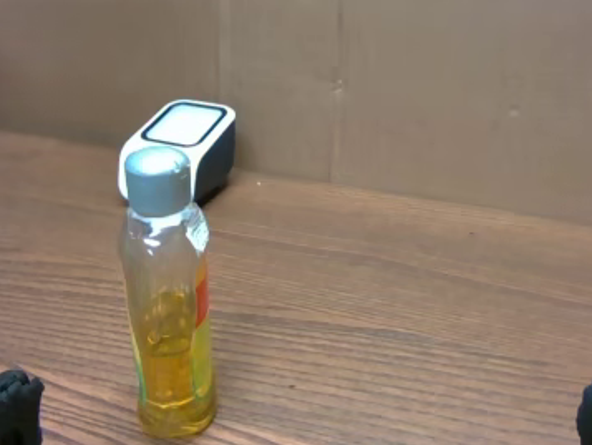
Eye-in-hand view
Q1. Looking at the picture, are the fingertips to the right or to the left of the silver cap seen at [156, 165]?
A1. right

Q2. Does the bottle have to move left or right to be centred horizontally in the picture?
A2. right

